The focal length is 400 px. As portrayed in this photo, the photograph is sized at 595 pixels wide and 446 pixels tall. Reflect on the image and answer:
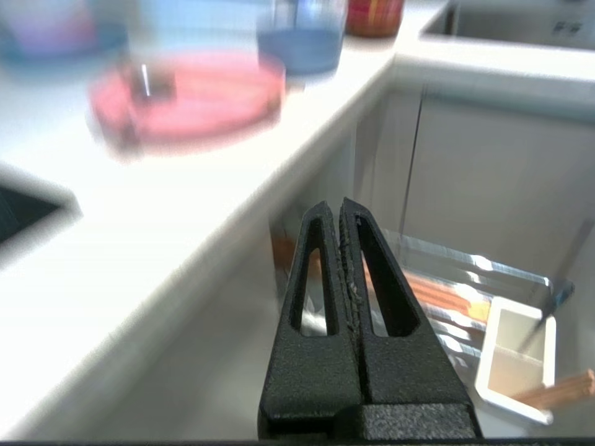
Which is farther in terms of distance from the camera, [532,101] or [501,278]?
[501,278]

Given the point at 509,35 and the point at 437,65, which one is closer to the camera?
the point at 437,65

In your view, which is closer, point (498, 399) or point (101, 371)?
point (101, 371)

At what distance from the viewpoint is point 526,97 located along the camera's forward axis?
0.55 metres

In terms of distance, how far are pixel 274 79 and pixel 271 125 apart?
7.2cm

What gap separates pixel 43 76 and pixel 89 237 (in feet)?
1.32

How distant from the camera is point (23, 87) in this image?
0.53 meters

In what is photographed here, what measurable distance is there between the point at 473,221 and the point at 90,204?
1.998ft

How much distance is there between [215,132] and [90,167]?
0.380ft

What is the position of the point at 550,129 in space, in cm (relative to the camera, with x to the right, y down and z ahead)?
(35.6, -13.2, 56.5)

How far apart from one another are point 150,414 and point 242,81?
358 millimetres

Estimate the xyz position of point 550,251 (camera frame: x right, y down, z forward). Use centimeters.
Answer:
(43.0, 4.9, 67.9)

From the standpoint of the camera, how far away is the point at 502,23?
0.90 meters

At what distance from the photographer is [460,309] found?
1.841 feet

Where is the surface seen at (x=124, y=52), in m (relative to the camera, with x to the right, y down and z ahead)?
(-0.273, -0.269, 0.638)

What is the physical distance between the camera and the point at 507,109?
0.57 m

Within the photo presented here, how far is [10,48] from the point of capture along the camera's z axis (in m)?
0.58

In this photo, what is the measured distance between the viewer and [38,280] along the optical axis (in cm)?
25.4

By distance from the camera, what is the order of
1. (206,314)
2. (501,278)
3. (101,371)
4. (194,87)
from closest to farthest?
(101,371) < (206,314) < (194,87) < (501,278)

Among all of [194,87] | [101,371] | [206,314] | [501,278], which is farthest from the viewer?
[501,278]

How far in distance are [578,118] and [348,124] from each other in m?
0.33

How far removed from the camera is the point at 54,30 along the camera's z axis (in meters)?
0.57

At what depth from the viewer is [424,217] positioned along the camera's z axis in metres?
0.74
